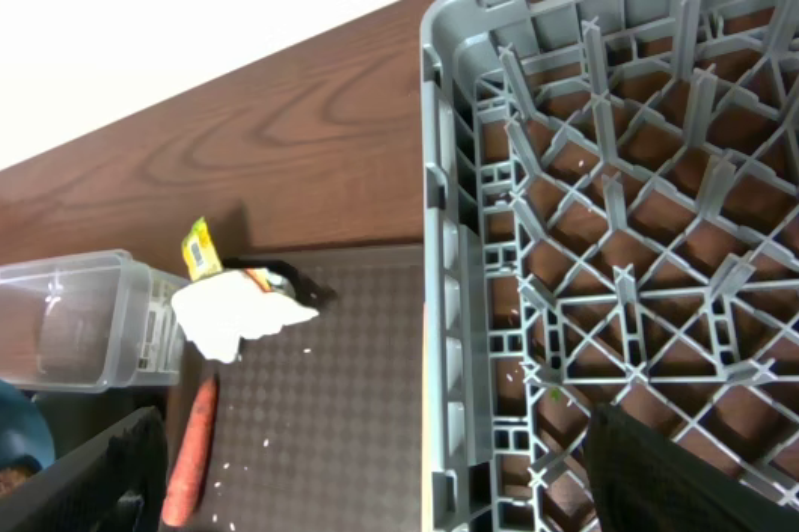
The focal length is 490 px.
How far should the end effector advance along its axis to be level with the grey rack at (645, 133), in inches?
About 11 inches.
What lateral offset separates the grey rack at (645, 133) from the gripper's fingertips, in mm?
Right: 189 millimetres.
